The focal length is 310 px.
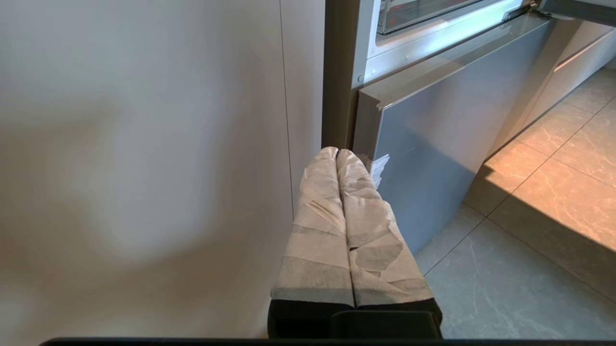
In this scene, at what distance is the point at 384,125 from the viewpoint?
0.461 meters

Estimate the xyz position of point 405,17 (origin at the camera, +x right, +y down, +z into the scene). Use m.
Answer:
(0.161, -0.249, 0.500)

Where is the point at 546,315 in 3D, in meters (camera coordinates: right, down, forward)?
(0.789, 0.459, 1.012)

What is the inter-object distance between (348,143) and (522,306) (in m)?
0.946

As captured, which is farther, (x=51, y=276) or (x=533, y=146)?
(x=533, y=146)

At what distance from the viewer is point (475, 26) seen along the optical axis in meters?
0.604

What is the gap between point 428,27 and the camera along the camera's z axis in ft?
1.714

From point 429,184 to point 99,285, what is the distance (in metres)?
0.677

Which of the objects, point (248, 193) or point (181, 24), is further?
point (248, 193)

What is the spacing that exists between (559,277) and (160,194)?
1333 mm

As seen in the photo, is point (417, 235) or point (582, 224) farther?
point (582, 224)

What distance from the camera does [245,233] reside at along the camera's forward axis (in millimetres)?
549

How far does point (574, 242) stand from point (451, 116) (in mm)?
1024

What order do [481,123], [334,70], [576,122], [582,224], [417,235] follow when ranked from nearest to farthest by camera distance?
[334,70] < [481,123] < [417,235] < [582,224] < [576,122]

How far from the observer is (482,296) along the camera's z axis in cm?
105.1

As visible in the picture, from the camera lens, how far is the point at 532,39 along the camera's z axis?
2.174ft

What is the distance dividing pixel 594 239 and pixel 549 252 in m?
0.206

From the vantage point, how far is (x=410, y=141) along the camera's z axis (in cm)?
55.0

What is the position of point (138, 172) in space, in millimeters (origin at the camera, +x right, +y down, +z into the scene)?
(-185, -2, 356)

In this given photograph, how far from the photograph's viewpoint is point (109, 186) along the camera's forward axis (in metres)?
0.344

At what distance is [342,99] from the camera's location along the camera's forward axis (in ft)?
1.629

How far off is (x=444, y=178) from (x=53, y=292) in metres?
0.808

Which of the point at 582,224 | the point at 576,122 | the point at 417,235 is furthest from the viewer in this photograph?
the point at 576,122
